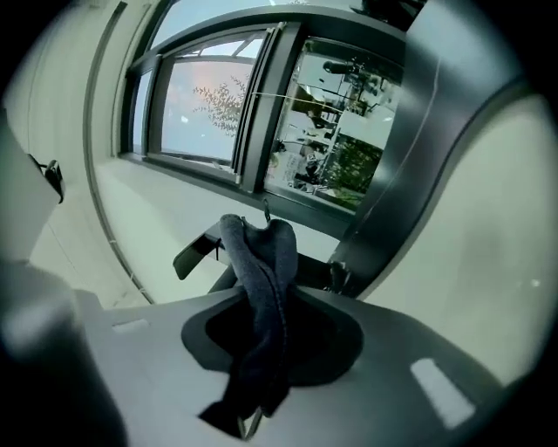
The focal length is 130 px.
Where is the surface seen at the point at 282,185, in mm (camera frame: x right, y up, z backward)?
(33, 159, -602)

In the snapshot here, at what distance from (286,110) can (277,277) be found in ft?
1.967

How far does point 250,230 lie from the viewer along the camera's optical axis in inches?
4.33

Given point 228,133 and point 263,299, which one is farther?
point 228,133

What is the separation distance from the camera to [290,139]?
512 mm

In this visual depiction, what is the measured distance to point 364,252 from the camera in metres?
0.113

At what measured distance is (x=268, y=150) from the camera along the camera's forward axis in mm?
501

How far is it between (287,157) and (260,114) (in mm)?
211

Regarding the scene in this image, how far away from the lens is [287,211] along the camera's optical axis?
1.653 feet

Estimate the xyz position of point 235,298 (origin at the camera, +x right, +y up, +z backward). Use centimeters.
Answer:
(-2.6, -5.1, -7.6)

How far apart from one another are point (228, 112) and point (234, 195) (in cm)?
37.6

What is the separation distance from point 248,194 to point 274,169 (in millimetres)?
167

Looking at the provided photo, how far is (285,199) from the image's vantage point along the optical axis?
0.591 metres

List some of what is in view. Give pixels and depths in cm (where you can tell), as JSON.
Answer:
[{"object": "white sill", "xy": [157, 202], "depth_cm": 35.0}, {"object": "dark-framed window", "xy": [201, 114]}]

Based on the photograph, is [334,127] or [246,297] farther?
[334,127]

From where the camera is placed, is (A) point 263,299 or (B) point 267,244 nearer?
(A) point 263,299

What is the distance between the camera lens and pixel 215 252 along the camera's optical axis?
0.162 metres

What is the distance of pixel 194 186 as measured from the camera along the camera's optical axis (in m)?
0.522
